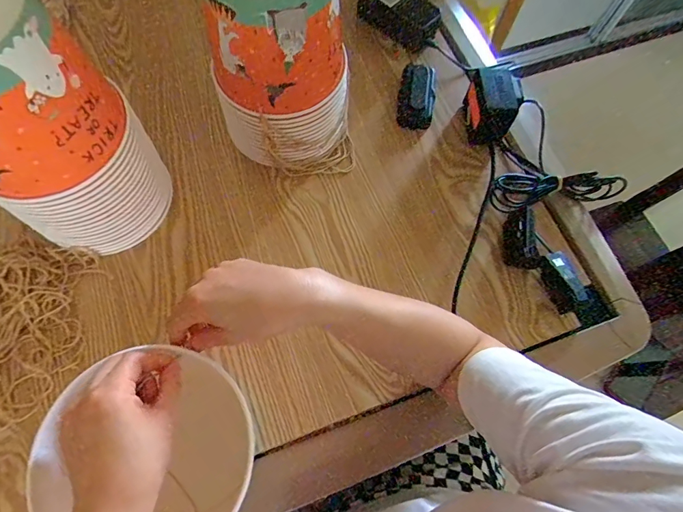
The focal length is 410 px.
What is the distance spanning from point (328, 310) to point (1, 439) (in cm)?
38.7

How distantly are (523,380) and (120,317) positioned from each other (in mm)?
431

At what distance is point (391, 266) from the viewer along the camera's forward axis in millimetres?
524

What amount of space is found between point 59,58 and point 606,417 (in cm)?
48.7

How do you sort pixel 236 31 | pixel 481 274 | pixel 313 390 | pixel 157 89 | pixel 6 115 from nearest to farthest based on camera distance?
pixel 6 115, pixel 236 31, pixel 313 390, pixel 481 274, pixel 157 89

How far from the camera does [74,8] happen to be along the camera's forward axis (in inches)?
25.81

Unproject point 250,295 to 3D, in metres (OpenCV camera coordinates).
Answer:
(-0.069, 0.030, 0.312)

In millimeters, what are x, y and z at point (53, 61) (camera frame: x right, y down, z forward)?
(-226, -153, 324)

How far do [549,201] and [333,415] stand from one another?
1.294ft

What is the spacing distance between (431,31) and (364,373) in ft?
1.807

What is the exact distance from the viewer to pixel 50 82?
324mm

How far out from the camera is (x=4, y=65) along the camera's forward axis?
29.1 cm

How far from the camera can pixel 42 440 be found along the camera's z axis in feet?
1.026

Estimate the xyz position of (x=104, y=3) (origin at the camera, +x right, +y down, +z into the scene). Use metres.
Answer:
(-0.384, -0.408, 0.669)

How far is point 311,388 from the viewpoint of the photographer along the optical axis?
0.466 m

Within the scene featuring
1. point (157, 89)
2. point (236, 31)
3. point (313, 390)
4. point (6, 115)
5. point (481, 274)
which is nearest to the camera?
point (6, 115)

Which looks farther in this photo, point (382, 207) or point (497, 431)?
point (382, 207)

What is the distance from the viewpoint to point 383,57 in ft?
2.160

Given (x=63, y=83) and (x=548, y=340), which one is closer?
(x=63, y=83)

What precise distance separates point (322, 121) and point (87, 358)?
0.387m

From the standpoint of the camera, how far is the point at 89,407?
0.269 metres

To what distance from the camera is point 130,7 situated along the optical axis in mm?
673
